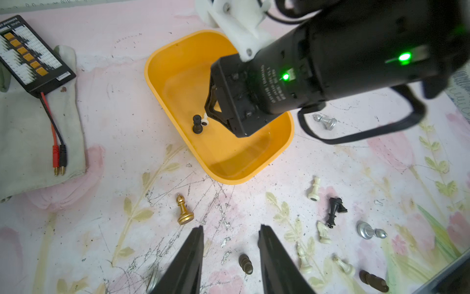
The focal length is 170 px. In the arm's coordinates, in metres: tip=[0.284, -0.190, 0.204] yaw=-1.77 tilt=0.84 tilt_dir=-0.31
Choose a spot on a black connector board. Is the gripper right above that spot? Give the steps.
Black connector board: at (46, 74)
Going straight down, the gripper lands at: (218, 219)
Gap right in the picture ≈ -0.289 m
Gap up in the picture ≈ 0.210 m
Picture right, in the arm's axes = (cos(yaw), sin(yaw)) = (cos(-1.77), sin(-1.77)) = (-0.198, -0.980)
Picture up, in the arm's axes = (-sin(yaw), cos(yaw)) = (0.980, -0.198)
Move = gap right * picture right + gap up * picture up = -0.289 * (-0.198, -0.980) + 0.210 * (0.980, -0.198) = (0.263, 0.242) m
Target = tip + move = (0.284, -0.190) + (0.263, 0.242) = (0.547, 0.052) m
Length of the move = sqrt(0.263^2 + 0.242^2) = 0.357 m
Lined up (within 0.02 m)? 0.357 >= 0.02, so no
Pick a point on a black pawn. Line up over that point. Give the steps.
Black pawn: at (196, 118)
Going straight down, the gripper lands at: (218, 219)
Gap right in the picture ≈ -0.041 m
Gap up in the picture ≈ 0.143 m
Picture right, in the arm's axes = (cos(yaw), sin(yaw)) = (cos(-1.77), sin(-1.77)) = (-0.198, -0.980)
Picture up, in the arm's axes = (-sin(yaw), cos(yaw)) = (0.980, -0.198)
Move = gap right * picture right + gap up * picture up = -0.041 * (-0.198, -0.980) + 0.143 * (0.980, -0.198) = (0.148, 0.012) m
Target = tip + move = (0.284, -0.190) + (0.148, 0.012) = (0.432, -0.178) m
Length of the move = sqrt(0.148^2 + 0.012^2) = 0.148 m
Lined up already (within 0.02 m)? 0.148 >= 0.02, so no
